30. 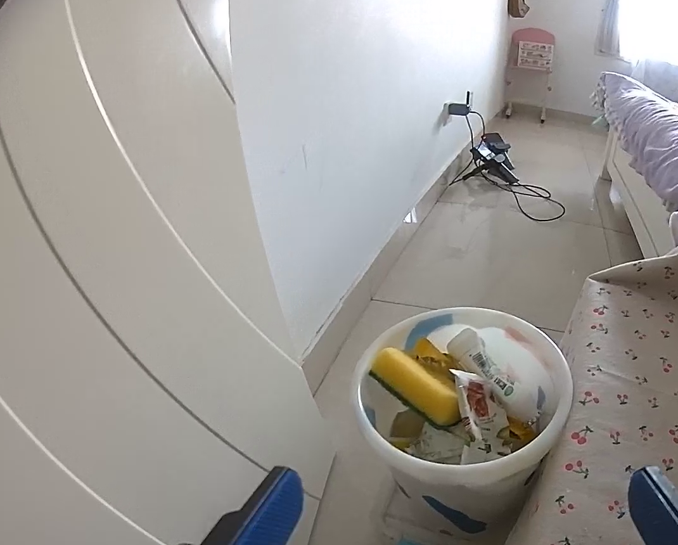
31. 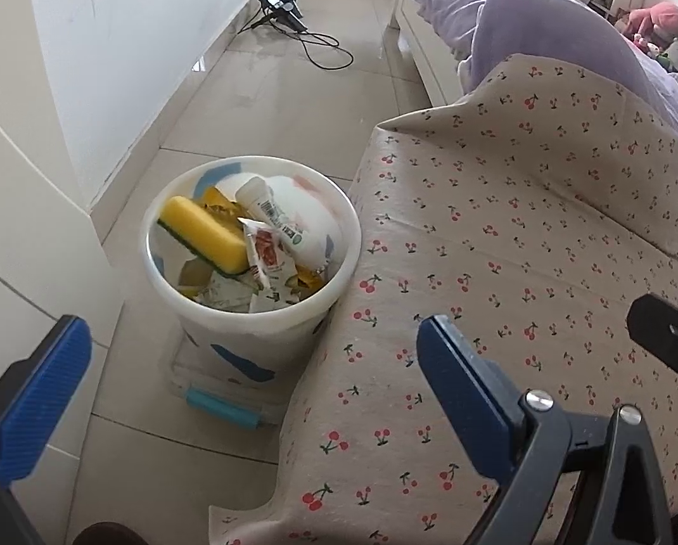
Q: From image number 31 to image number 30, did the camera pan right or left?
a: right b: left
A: b: left
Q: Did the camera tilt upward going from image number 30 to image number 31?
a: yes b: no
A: b: no
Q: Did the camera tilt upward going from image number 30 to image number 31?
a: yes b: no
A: b: no
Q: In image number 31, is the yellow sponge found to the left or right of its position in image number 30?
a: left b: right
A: a: left
